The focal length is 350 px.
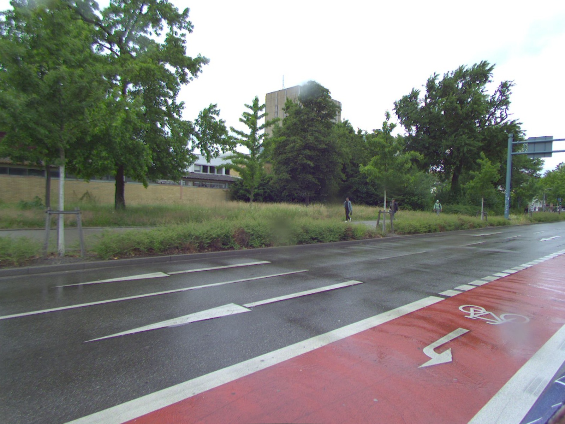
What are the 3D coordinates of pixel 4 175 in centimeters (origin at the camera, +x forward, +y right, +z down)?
(2268, -1792, -228)

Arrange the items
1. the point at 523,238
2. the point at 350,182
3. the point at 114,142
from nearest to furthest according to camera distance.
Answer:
1. the point at 114,142
2. the point at 523,238
3. the point at 350,182

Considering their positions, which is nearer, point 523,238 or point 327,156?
point 523,238

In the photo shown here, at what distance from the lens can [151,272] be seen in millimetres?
9560

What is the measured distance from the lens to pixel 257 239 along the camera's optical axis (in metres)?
11.5

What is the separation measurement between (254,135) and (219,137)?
4071 mm

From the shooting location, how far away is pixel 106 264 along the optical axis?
26.7 feet

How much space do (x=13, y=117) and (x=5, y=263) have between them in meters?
2.94

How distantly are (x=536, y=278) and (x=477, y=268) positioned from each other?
1488 mm

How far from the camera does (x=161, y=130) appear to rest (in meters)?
17.7

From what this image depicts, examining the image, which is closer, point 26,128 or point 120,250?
point 26,128

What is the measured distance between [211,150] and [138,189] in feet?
33.3

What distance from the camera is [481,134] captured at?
39.4 meters

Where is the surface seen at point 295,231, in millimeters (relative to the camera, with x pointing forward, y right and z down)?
(12531, 481, 659)

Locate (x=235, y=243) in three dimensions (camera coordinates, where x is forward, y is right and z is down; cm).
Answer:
(1089, -145, 95)

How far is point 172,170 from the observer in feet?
62.8

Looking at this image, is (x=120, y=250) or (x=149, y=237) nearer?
(x=120, y=250)

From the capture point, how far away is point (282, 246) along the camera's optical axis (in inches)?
464

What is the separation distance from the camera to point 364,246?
1497 centimetres

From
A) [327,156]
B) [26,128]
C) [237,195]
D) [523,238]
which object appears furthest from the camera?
[237,195]

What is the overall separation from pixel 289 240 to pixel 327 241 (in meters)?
1.78

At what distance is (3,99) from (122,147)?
23.8 ft

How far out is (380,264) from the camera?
9213mm
